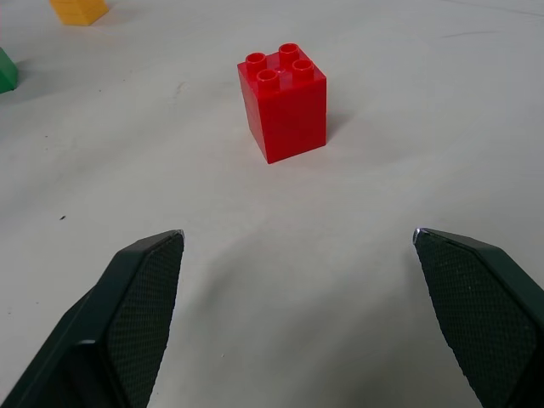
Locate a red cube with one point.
(282, 99)

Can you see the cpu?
Nope

